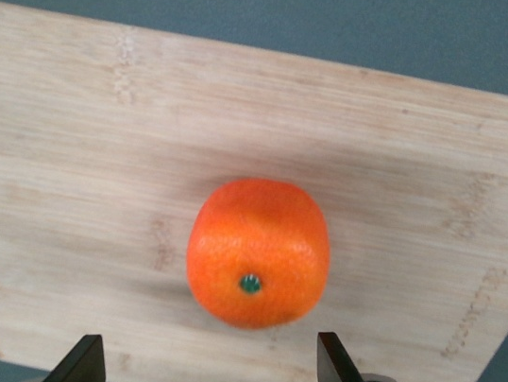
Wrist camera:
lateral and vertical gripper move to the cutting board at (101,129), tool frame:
Left 5.8 centimetres / up 10.6 centimetres.
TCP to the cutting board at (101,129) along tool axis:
3.2 centimetres.
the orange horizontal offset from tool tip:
Right 2.0 centimetres.
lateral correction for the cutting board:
Left 5.8 centimetres.
